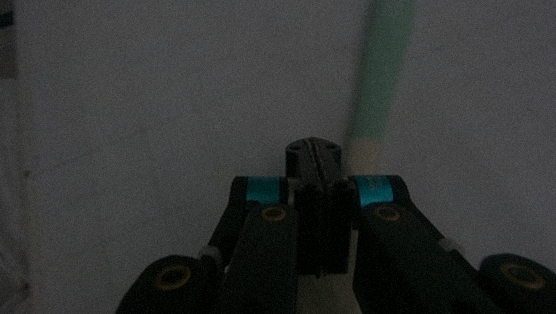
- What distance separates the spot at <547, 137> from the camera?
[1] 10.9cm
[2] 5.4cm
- [1] 10.9cm
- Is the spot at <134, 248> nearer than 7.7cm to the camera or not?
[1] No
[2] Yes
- [1] No
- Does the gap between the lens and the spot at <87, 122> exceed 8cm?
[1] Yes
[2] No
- [1] Yes
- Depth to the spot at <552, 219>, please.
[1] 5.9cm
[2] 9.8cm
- [2] 9.8cm
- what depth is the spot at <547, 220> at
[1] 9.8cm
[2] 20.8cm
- [1] 9.8cm
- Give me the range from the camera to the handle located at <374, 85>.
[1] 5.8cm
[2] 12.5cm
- [2] 12.5cm
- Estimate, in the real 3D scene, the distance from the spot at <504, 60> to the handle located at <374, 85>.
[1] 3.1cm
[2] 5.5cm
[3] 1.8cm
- [2] 5.5cm
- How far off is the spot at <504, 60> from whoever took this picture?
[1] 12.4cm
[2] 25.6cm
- [1] 12.4cm
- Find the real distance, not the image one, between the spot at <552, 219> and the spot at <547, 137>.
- 3.1cm.
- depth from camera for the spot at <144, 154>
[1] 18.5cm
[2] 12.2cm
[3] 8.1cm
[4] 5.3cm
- [2] 12.2cm
